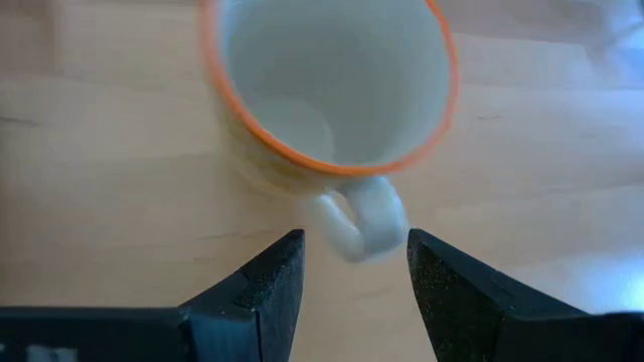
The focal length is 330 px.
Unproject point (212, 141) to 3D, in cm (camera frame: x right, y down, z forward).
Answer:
(-6.7, -2.6, 19.4)

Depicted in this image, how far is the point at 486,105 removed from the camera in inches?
10.25

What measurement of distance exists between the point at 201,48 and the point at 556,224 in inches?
11.59

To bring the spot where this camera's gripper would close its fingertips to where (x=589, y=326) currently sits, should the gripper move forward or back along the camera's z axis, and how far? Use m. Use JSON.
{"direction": "back", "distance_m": 0.068}

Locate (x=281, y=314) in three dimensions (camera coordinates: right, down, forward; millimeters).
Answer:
(-10, 29, 73)

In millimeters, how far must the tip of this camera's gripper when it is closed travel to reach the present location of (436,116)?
55

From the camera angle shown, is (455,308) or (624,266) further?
(624,266)

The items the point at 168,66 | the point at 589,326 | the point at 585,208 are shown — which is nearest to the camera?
the point at 589,326

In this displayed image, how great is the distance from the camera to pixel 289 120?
0.676 ft

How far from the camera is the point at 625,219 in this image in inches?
11.19

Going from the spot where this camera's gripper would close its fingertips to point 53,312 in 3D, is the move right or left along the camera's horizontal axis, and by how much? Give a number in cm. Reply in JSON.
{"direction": "left", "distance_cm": 3.9}

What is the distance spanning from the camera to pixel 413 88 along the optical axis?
5.19 inches

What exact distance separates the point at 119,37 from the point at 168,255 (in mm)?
130

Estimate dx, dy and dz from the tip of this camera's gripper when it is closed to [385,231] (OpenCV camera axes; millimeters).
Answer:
(12, -2, 7)

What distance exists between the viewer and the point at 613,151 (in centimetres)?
29.5

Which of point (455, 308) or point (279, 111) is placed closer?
point (455, 308)

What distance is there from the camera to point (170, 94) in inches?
7.51

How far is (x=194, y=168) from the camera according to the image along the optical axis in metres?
0.188

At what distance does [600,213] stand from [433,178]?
167 mm

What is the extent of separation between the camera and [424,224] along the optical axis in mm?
225

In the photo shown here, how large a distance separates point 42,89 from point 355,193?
0.179 metres

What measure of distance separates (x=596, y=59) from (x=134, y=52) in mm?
395

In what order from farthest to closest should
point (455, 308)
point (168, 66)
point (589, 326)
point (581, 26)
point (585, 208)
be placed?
point (581, 26) → point (585, 208) → point (168, 66) → point (455, 308) → point (589, 326)

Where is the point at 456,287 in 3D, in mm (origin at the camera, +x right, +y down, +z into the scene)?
(30, 23, 73)

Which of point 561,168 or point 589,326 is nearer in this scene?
point 589,326

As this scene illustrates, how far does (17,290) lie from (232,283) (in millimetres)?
158

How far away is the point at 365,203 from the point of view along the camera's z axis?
0.380ft
